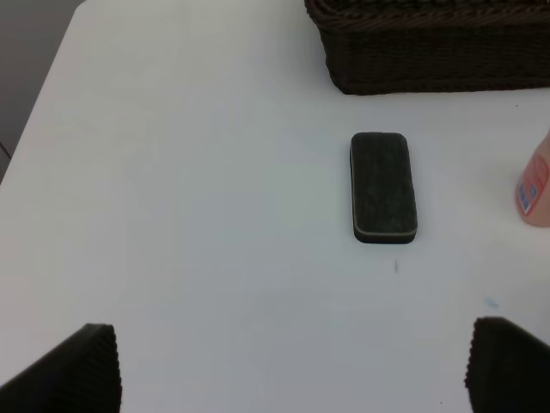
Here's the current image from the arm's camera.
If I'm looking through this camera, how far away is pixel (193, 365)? 37.3cm or so.
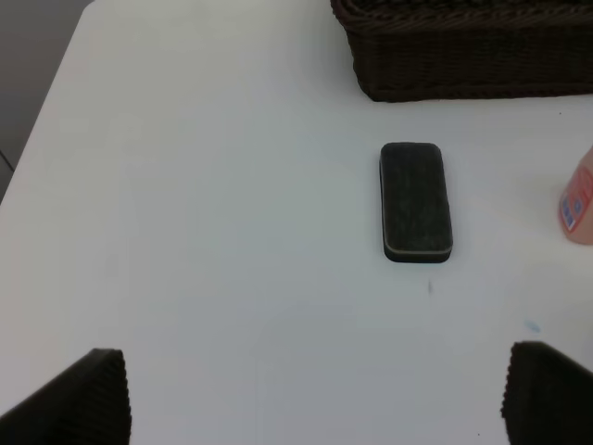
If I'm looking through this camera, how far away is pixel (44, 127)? 51.6cm or so.
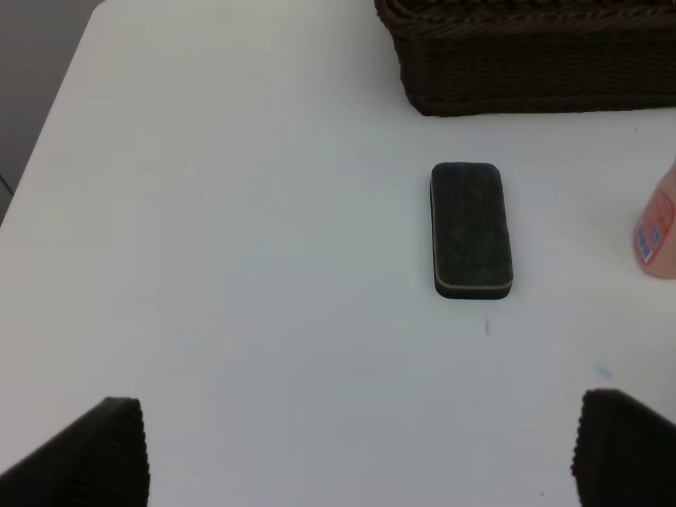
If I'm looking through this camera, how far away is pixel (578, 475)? 11.6cm or so.
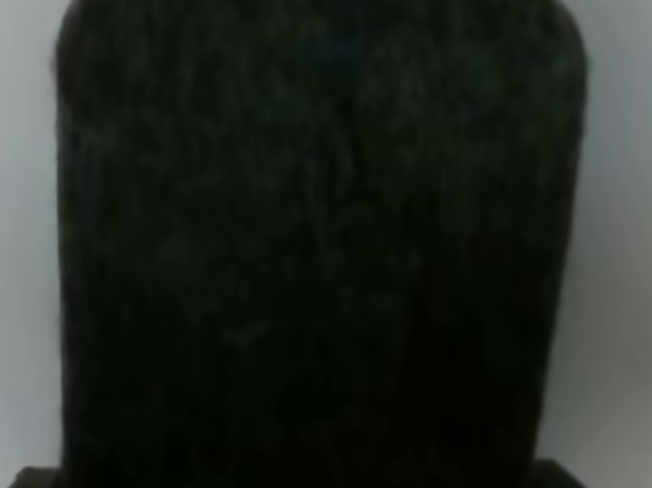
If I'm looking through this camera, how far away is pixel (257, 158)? 9.8cm or so.
